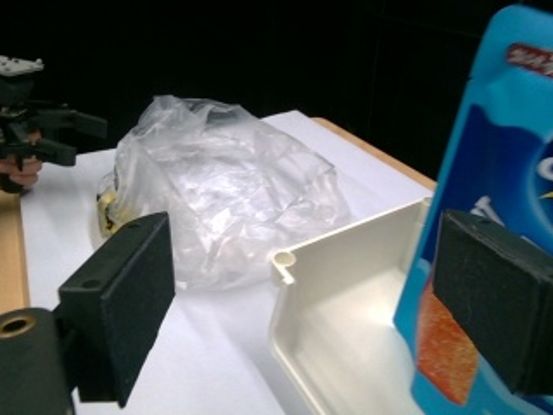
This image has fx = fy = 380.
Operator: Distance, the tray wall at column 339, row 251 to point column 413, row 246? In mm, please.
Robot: around 102 millimetres
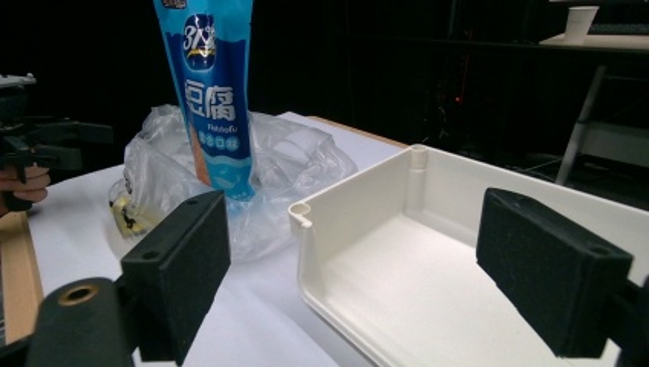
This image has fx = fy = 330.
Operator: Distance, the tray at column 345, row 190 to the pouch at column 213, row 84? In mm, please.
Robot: around 173 millimetres
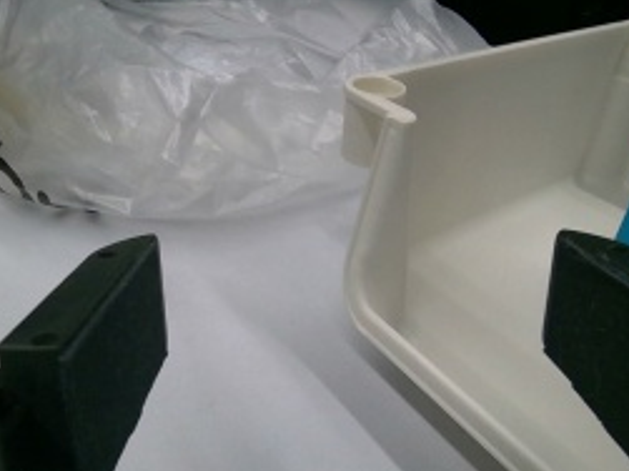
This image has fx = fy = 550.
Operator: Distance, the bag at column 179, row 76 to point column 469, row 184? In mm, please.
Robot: around 127 millimetres
